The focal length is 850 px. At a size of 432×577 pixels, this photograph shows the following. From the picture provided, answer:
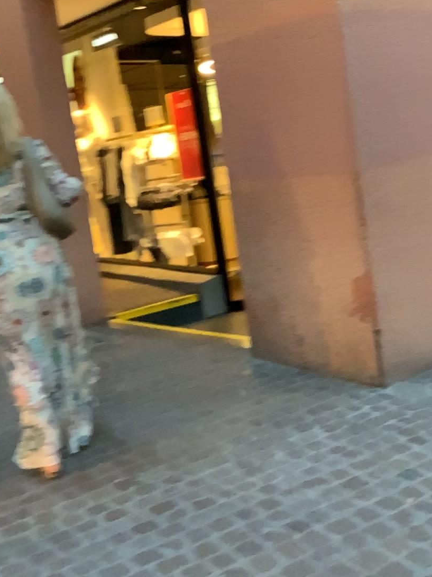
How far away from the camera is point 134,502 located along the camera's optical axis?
3187 millimetres

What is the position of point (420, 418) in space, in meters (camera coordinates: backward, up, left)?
(-3.65, -0.57, -0.89)

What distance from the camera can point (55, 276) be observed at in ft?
12.1

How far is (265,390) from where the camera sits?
14.0 ft

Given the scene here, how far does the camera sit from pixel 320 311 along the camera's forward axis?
4.27 metres

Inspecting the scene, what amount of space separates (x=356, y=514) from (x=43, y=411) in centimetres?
141

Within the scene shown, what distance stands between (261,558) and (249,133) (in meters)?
2.43

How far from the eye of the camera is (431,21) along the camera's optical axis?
4.48m

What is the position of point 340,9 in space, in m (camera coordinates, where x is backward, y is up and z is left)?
(-4.07, 1.36, -0.61)

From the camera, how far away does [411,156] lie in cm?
443

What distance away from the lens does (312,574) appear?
251cm

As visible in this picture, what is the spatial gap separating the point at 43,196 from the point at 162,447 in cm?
119

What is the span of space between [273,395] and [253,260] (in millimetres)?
791

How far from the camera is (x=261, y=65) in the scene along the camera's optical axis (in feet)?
14.0

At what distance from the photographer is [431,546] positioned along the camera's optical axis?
256 cm

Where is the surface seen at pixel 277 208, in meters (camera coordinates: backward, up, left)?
(-4.39, 0.42, -0.32)
